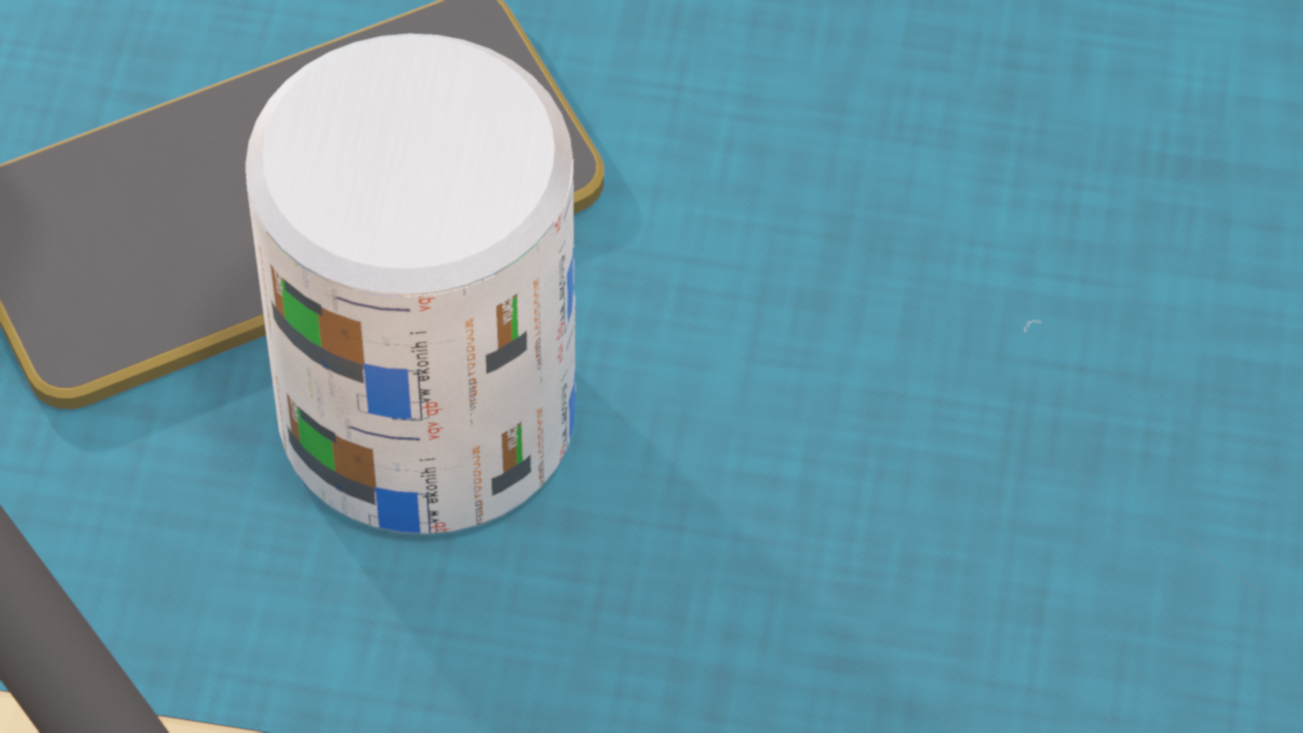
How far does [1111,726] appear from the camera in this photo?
90.0 cm

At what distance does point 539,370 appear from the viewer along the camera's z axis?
2.918ft

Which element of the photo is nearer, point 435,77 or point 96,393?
point 435,77

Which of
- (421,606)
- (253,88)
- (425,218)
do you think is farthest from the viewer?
(253,88)

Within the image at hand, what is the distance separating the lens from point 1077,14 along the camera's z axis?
1023 millimetres

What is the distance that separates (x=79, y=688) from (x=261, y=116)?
6.10 inches

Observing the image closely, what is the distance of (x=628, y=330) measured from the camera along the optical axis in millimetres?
963

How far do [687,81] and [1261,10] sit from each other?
0.16 meters

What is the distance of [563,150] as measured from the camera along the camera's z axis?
860mm

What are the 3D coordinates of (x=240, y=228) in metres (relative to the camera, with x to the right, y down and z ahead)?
(-0.105, -0.035, 0.970)

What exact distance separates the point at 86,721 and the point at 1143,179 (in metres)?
0.35

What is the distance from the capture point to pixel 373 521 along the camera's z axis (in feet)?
3.02

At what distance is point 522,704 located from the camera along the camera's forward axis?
90.2 centimetres

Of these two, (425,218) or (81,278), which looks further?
(81,278)

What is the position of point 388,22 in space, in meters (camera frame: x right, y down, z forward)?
(-0.070, -0.092, 1.008)

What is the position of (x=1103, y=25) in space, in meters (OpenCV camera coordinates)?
(0.122, -0.092, 1.021)

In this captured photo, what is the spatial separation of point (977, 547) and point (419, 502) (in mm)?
137

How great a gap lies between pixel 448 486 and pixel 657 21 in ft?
0.57

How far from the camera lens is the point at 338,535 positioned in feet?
3.04

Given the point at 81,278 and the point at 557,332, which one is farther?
the point at 81,278

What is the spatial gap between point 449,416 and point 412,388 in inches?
0.60

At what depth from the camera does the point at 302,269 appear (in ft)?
2.77

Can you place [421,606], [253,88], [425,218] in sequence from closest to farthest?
[425,218] → [421,606] → [253,88]
